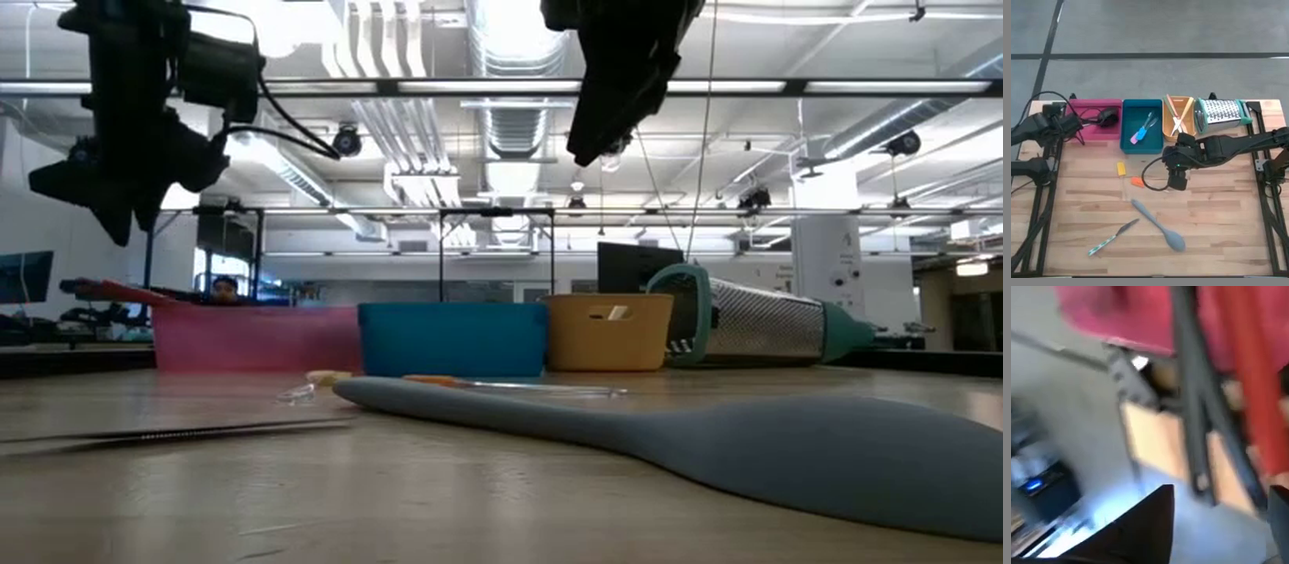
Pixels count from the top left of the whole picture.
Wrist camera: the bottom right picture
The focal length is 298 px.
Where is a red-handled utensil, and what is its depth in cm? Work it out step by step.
Location: (1252, 387)
Edges: (1241, 380), (1278, 372)
Size in the image = sqrt((1278 - 1241)^2 + (380 - 372)^2) = 38 px
Actual size: about 1.9 cm
Depth = focal length * actual size / size in the image = 298 * 1.9 / 38 = 14.9 cm
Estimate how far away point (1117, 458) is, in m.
2.373
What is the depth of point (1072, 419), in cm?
245.4
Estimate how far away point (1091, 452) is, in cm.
258.8
